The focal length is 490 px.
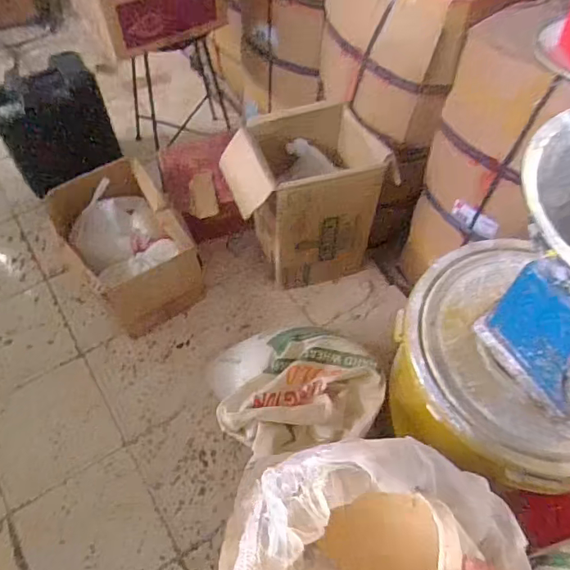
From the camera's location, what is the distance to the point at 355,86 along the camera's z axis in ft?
4.179

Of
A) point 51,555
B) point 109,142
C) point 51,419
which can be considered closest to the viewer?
point 51,555

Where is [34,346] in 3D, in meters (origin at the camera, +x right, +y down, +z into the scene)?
(-0.737, 0.182, 1.452)

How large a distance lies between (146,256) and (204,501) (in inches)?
26.24

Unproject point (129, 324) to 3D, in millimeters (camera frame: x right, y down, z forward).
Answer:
(-459, 117, 1457)

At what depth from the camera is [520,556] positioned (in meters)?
0.625

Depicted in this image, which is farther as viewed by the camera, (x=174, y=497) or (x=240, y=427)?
(x=174, y=497)

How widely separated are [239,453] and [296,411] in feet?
1.013

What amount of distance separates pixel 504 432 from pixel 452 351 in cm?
15.3

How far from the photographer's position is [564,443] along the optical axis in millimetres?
781

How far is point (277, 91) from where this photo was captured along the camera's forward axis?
1.603 metres

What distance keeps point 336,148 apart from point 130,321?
0.773m

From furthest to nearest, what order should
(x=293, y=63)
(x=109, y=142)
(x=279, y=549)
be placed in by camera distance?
(x=109, y=142), (x=293, y=63), (x=279, y=549)

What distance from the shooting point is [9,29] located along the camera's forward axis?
2351 millimetres

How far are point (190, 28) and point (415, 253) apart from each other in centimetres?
90.0

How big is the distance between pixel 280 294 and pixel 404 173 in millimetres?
525

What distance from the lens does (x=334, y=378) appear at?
1.120 meters

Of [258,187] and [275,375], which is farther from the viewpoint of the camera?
[258,187]

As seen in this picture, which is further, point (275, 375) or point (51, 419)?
point (51, 419)

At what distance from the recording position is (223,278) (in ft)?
5.130

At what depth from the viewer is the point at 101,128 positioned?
1612 millimetres

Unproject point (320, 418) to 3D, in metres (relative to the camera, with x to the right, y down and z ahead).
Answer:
(0.079, 0.296, 1.090)

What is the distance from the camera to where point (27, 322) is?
1494 millimetres
